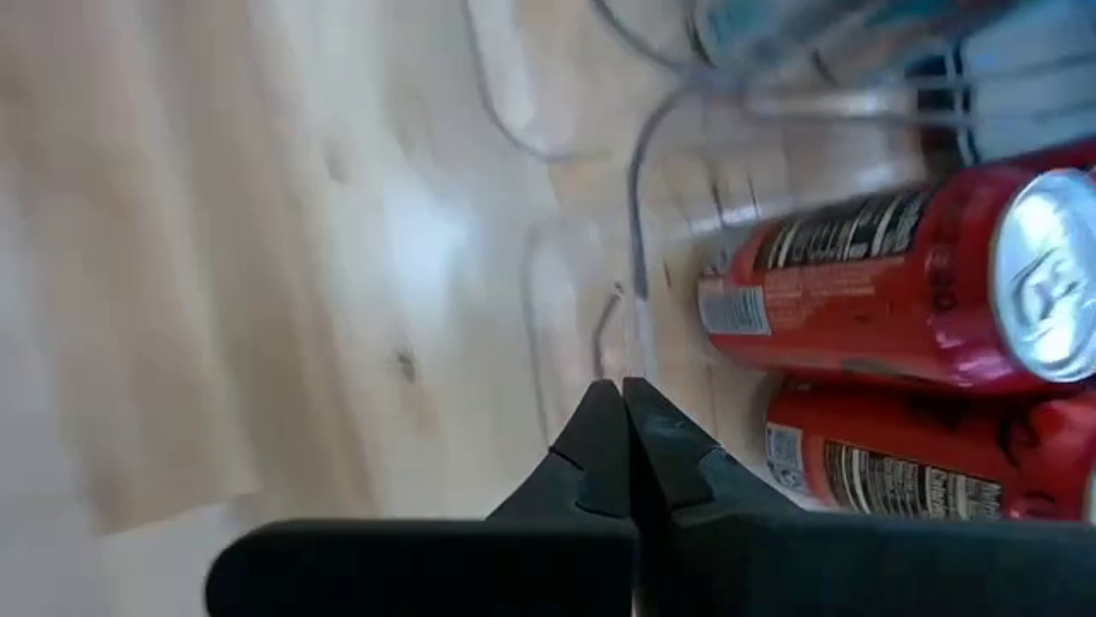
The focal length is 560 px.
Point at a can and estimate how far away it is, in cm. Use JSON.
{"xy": [918, 288], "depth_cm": 15.3}
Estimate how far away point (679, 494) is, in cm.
6.5
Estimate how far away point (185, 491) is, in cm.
17.6
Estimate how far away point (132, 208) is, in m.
0.17
